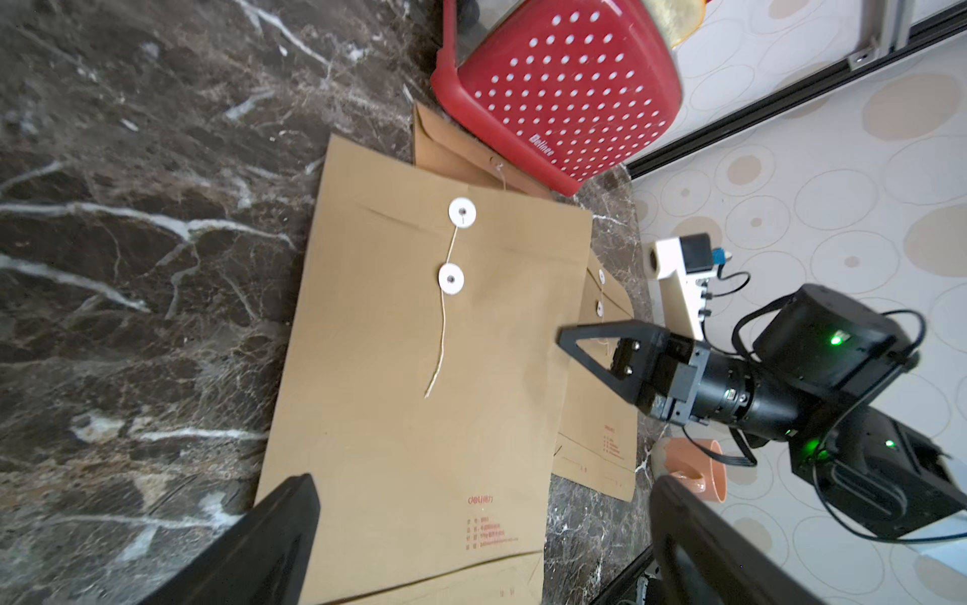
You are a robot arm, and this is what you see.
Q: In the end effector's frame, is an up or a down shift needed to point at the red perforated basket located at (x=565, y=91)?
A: In the gripper frame, pointing straight at the red perforated basket located at (x=565, y=91) requires the gripper to move up.
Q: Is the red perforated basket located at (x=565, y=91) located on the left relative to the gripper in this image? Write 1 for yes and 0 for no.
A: 0
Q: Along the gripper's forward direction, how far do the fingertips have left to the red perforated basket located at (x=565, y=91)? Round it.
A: The red perforated basket located at (x=565, y=91) is 34 centimeters ahead.
